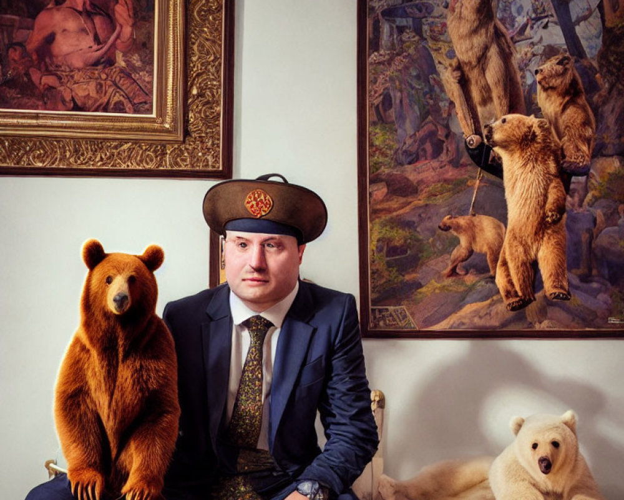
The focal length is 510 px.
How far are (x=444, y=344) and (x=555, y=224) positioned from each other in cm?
77

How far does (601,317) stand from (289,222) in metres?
1.74

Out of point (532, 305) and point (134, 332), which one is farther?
point (532, 305)

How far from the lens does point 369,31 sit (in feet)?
7.89

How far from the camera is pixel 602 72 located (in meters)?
2.47

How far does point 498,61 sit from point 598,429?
5.85ft

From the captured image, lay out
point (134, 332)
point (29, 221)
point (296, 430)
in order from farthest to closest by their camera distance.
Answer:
point (29, 221)
point (296, 430)
point (134, 332)

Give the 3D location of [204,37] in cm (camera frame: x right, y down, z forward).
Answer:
(-49, -96, 232)

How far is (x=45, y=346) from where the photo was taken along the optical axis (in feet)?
7.19

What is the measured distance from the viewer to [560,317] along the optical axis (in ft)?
7.84

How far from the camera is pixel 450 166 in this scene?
2402 mm

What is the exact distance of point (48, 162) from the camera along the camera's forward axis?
2.22 metres

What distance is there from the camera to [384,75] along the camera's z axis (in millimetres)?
2398

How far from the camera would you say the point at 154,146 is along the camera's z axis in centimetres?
228

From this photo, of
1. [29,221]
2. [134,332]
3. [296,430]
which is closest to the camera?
[134,332]

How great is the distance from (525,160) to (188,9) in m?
1.71

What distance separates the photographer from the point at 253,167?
232 cm

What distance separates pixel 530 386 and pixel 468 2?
72.1 inches

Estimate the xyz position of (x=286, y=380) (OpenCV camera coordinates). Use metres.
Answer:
(-0.08, 0.39, 1.53)

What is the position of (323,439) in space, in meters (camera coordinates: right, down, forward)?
(0.05, 0.84, 2.26)

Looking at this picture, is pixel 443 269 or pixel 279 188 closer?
pixel 279 188

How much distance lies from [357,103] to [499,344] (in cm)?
130
